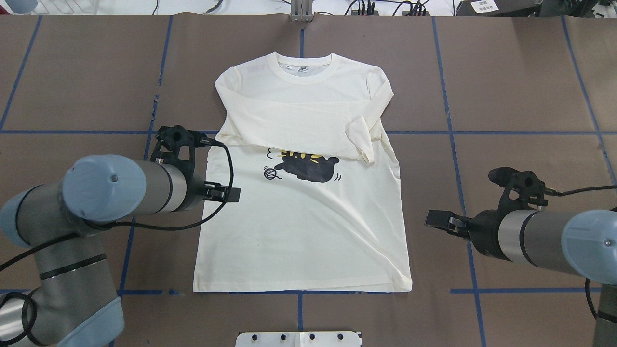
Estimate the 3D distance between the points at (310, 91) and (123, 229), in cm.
59.1
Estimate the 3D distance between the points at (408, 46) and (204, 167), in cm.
68.6
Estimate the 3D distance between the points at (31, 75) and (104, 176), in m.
0.847
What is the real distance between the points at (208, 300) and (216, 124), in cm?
44.2
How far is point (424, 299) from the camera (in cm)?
75.6
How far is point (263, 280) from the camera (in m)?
0.764
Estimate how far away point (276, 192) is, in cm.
84.1
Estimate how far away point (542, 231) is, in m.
0.411
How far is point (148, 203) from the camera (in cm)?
43.9
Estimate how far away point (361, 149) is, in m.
0.861
